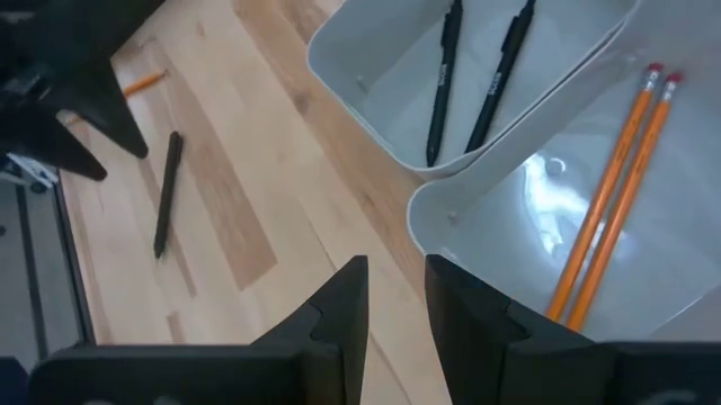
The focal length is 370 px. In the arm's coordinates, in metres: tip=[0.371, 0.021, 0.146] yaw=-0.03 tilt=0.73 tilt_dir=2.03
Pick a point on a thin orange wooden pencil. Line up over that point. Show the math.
Thin orange wooden pencil: pixel (610, 179)
Where the gripper would land: (467, 288)
Gap right in the image ≈ 0.092 m
Gap up in the image ≈ 0.064 m
Image right, in the arm's axes = (cos(yaw), sin(yaw)) = (cos(-0.03), sin(-0.03)) = (1.000, -0.030)
Image up, in the arm's axes = (-sin(yaw), cos(yaw)) = (0.030, 1.000)
Move = gap right × image right + gap up × image up = 0.092 × (1.000, -0.030) + 0.064 × (0.030, 1.000) = (0.094, 0.061) m
Target = tip + move = (0.371, 0.021) + (0.094, 0.061) = (0.465, 0.082) m
Distance to move = √(0.094² + 0.061²) = 0.112 m
Already lined up (within 0.02 m)? 0.112 ≥ 0.02, so no
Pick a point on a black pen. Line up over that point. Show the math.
Black pen: pixel (512, 45)
Where the gripper would land: (467, 288)
Gap right in the image ≈ 0.047 m
Gap up in the image ≈ 0.172 m
Image right, in the arm's axes = (cos(yaw), sin(yaw)) = (cos(-0.03), sin(-0.03)) = (1.000, -0.030)
Image up, in the arm's axes = (-sin(yaw), cos(yaw)) = (0.030, 1.000)
Move = gap right × image right + gap up × image up = 0.047 × (1.000, -0.030) + 0.172 × (0.030, 1.000) = (0.052, 0.171) m
Target = tip + move = (0.371, 0.021) + (0.052, 0.171) = (0.423, 0.192) m
Distance to move = √(0.052² + 0.171²) = 0.179 m
Already lined up (within 0.02 m)? 0.179 ≥ 0.02, so no
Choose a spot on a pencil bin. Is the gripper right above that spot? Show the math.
Pencil bin: pixel (501, 226)
Where the gripper would land: (467, 288)
Gap right in the image ≈ 0.027 m
Gap up in the image ≈ 0.041 m
Image right, in the arm's axes = (cos(yaw), sin(yaw)) = (cos(-0.03), sin(-0.03)) = (1.000, -0.030)
Image up, in the arm's axes = (-sin(yaw), cos(yaw)) = (0.030, 1.000)
Move = gap right × image right + gap up × image up = 0.027 × (1.000, -0.030) + 0.041 × (0.030, 1.000) = (0.028, 0.040) m
Target = tip + move = (0.371, 0.021) + (0.028, 0.040) = (0.399, 0.061) m
Distance to move = √(0.028² + 0.040²) = 0.049 m
Lined up (within 0.02 m)? 0.049 ≥ 0.02, so no
